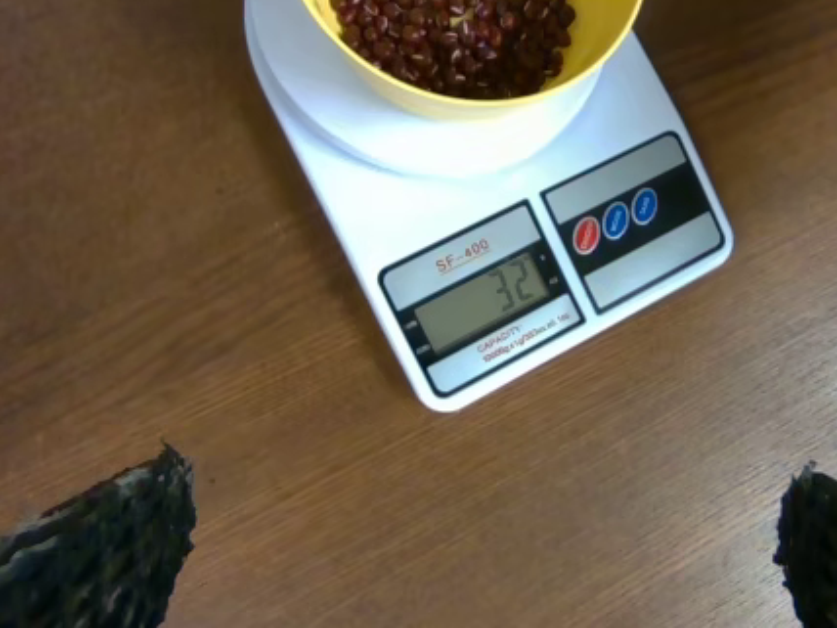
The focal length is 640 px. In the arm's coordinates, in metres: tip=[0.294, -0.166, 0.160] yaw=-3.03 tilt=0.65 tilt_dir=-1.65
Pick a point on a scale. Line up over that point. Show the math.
Scale: at (528, 220)
Spot straight below the gripper: (436, 430)
Offset right in the picture ≈ 0.034 m
Offset up in the picture ≈ 0.085 m
Picture right, in the arm's axes = (cos(yaw), sin(yaw)) = (cos(-3.03), sin(-3.03)) = (-0.994, -0.111)
Picture up, in the arm's axes = (-sin(yaw), cos(yaw)) = (0.111, -0.994)
Move = offset right * picture right + offset up * picture up = 0.034 * (-0.994, -0.111) + 0.085 * (0.111, -0.994) = (-0.024, -0.088) m
Goal = tip + move = (0.294, -0.166) + (-0.024, -0.088) = (0.270, -0.254) m
Distance to move = sqrt((-0.024)^2 + (-0.088)^2) = 0.091 m
Already lined up (within 0.02 m)? 0.091 >= 0.02, so no
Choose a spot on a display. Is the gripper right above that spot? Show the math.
Display: at (507, 288)
Spot straight below the gripper: (436, 430)
Offset right in the picture ≈ 0.026 m
Offset up in the picture ≈ 0.058 m
Picture right, in the arm's axes = (cos(yaw), sin(yaw)) = (cos(-3.03), sin(-3.03)) = (-0.994, -0.111)
Picture up, in the arm's axes = (-sin(yaw), cos(yaw)) = (0.111, -0.994)
Move = offset right * picture right + offset up * picture up = 0.026 * (-0.994, -0.111) + 0.058 * (0.111, -0.994) = (-0.019, -0.061) m
Goal = tip + move = (0.294, -0.166) + (-0.019, -0.061) = (0.275, -0.227) m
Distance to move = sqrt((-0.019)^2 + (-0.061)^2) = 0.064 m
Lined up (within 0.02 m)? 0.064 >= 0.02, so no
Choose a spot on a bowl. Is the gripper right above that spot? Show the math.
Bowl: at (607, 14)
Spot straight below the gripper: (436, 430)
Offset right in the picture ≈ 0.053 m
Offset up in the picture ≈ 0.149 m
Picture right, in the arm's axes = (cos(yaw), sin(yaw)) = (cos(-3.03), sin(-3.03)) = (-0.994, -0.111)
Picture up, in the arm's axes = (-sin(yaw), cos(yaw)) = (0.111, -0.994)
Move = offset right * picture right + offset up * picture up = 0.053 * (-0.994, -0.111) + 0.149 * (0.111, -0.994) = (-0.036, -0.154) m
Goal = tip + move = (0.294, -0.166) + (-0.036, -0.154) = (0.258, -0.320) m
Distance to move = sqrt((-0.036)^2 + (-0.154)^2) = 0.158 m
Lined up (within 0.02 m)? 0.158 >= 0.02, so no
